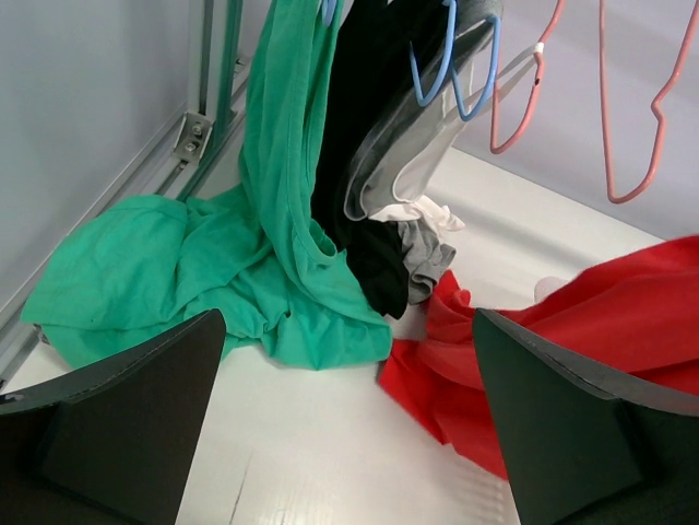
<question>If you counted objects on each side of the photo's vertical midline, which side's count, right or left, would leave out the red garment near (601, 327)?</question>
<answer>left</answer>
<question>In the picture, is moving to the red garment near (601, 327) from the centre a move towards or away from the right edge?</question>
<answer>towards</answer>
